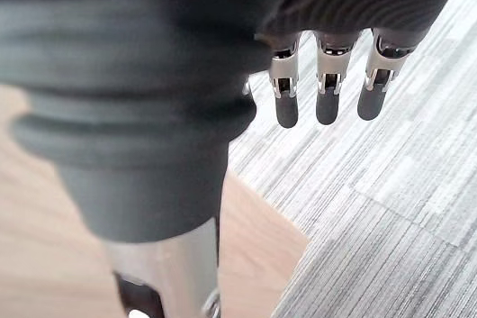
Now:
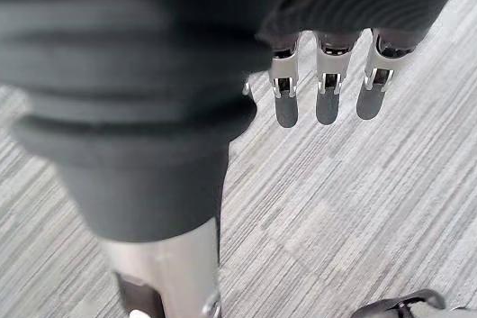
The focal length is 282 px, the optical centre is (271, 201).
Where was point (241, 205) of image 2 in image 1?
[328, 170]
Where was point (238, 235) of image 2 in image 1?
[327, 194]
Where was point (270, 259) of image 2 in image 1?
[360, 212]
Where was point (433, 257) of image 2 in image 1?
out of view
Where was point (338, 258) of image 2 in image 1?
[431, 203]
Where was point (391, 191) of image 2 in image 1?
out of view
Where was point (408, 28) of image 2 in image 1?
on the gripper
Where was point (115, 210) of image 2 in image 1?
on the gripper
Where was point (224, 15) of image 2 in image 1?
on the gripper
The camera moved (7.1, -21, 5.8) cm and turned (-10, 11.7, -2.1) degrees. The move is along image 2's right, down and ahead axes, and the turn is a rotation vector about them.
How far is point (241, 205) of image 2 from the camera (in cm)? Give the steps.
In image 1: (328, 170)
Lens distortion: small
With the camera's turn undone = (328, 170) rotated by (10, -11.7, 2.1) degrees = (272, 121)
Parallax in y = 121 - 205 = -84 px
Pixels from centre = 121 - 201 = -80 px
Depth = (focal length × move down - pixels from centre × move ahead) / parallax = (282 × (-21) - (-80) × 5.8) / (-84) = (-5922 - (-464)) / (-84) = -5458 / (-84) = 65.0 cm
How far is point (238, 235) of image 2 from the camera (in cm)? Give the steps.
In image 1: (327, 194)
Lens distortion: small
With the camera's turn undone = (327, 194) rotated by (10, -11.7, 2.1) degrees = (270, 146)
Parallax in y = 146 - 235 = -89 px
Pixels from centre = 146 - 201 = -55 px
Depth = (focal length × move down - pixels from centre × move ahead) / parallax = (282 × (-21) - (-55) × 5.8) / (-89) = (-5922 - (-319)) / (-89) = -5603 / (-89) = 63.0 cm
